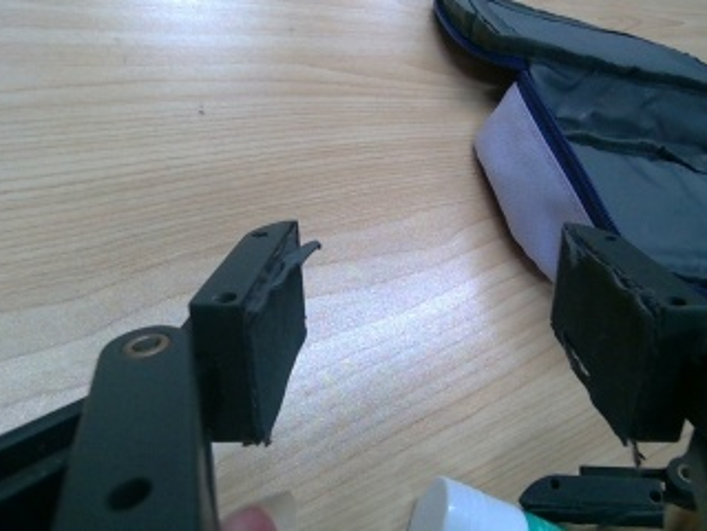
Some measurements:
Question: What depth would a depth sensor at the camera report for the open dark grey pouch seen at column 686, row 200? A rough figure will do. Answer in a sentence.
Answer: Its depth is about 26 cm.

Question: From the camera's point of view, is the point at column 54, row 142 or the point at column 202, row 69 farther away? Tell me briefly.
Answer: Probably the point at column 202, row 69.

Question: Could you estimate how far the point at column 489, row 142 is from the camera? A rough figure will do. Tell me briefly.
Answer: Approximately 23 cm.

Question: Does the point at column 542, row 375 appear deeper in the image than the point at column 27, row 299?
Answer: Yes

Question: how far away is the point at column 27, row 299 from the open dark grey pouch seen at column 686, row 200
A rough figure will do. Tell me briefly.
Answer: Looks like 31 cm.

Question: Is it more than 30 cm from the camera to the point at column 542, row 425?
Answer: No

Question: What's the distance between the point at column 54, row 142 and the point at column 542, row 375? A rough figure will do. Tell me briefly.
Answer: Estimated: 20 cm.

Question: How much is the distance from the point at column 577, row 410 to the point at column 489, row 142? A rough figure will do. Tell me briefly.
Answer: Somewhere around 13 cm.

